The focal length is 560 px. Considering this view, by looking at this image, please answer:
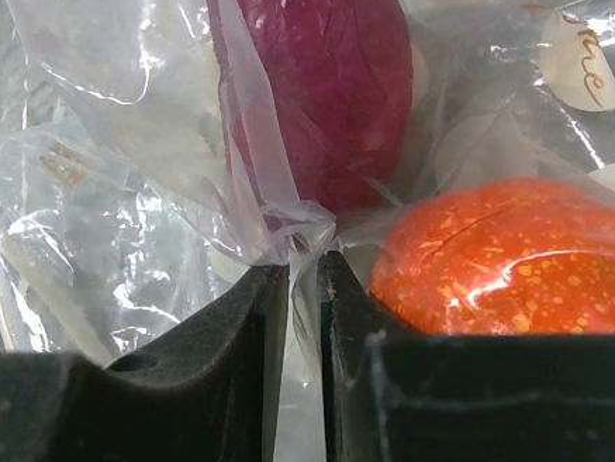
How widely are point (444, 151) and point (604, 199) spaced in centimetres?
4.5

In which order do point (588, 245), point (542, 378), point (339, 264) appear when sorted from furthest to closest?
point (339, 264), point (588, 245), point (542, 378)

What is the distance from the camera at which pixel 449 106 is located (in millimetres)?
154

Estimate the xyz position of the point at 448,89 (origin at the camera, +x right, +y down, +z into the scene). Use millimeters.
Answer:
(40, -40, 154)

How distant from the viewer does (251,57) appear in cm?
12.1

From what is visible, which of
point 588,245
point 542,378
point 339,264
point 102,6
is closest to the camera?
point 542,378

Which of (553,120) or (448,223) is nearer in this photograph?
(448,223)

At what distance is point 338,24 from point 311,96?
0.017 m

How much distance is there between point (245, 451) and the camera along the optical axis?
0.082 metres

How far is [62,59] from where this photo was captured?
10.12 inches

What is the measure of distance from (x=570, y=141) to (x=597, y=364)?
0.119 meters

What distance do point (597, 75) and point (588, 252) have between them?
5.5 centimetres

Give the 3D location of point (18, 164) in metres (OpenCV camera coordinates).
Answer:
(-0.146, -0.034, 0.281)

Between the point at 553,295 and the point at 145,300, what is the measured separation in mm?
179

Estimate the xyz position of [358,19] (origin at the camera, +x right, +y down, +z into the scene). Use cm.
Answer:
(1.2, -4.8, 12.3)

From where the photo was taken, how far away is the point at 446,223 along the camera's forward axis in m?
0.119

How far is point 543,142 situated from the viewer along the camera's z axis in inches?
5.54

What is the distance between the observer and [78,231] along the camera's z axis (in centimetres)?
26.0

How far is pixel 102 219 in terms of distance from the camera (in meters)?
0.251

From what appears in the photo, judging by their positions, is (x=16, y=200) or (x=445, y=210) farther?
(x=16, y=200)

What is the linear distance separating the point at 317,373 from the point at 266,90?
104 mm

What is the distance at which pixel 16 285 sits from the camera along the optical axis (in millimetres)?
281

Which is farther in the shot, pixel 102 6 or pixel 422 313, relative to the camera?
pixel 102 6
